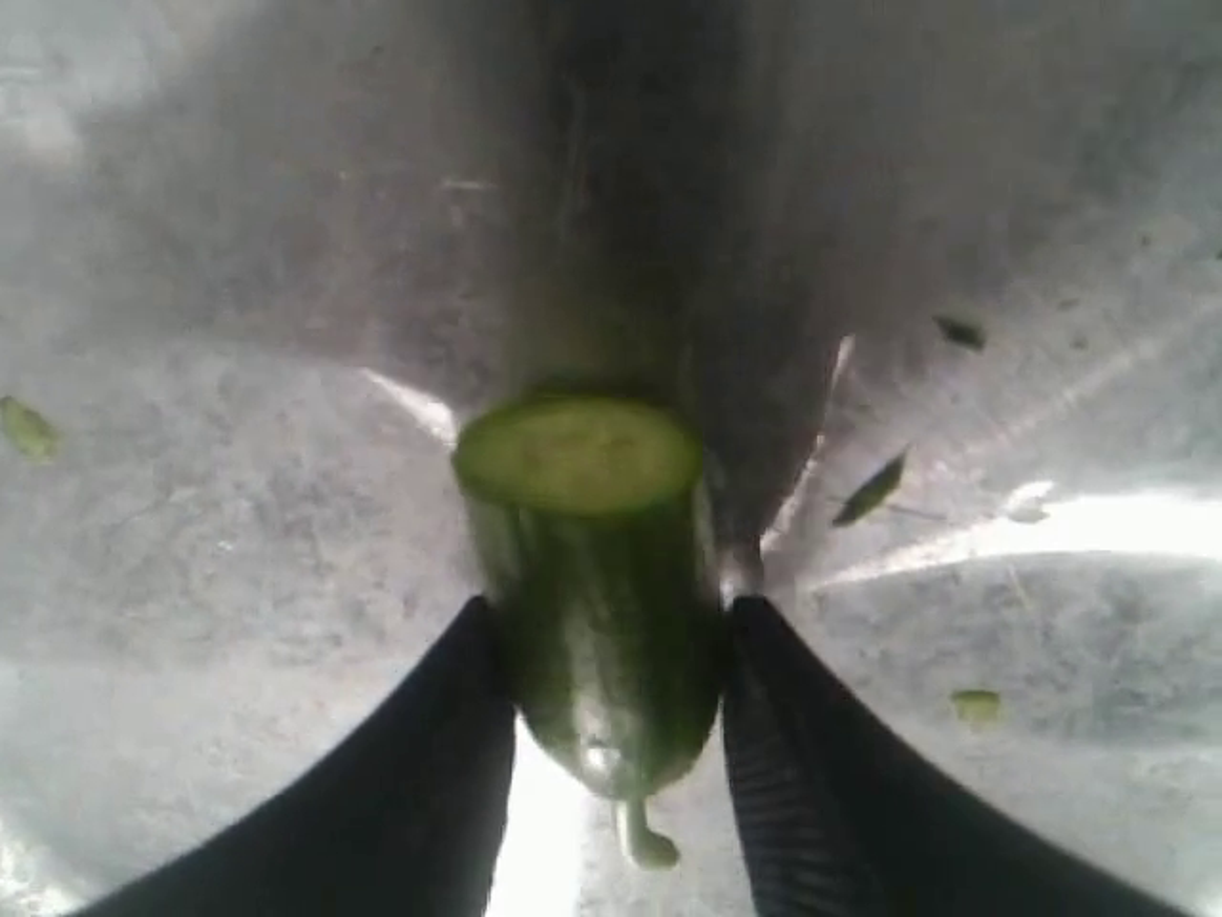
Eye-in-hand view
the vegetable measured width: 2.3 centimeters
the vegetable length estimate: 4.7 centimeters
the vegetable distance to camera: 9.4 centimeters
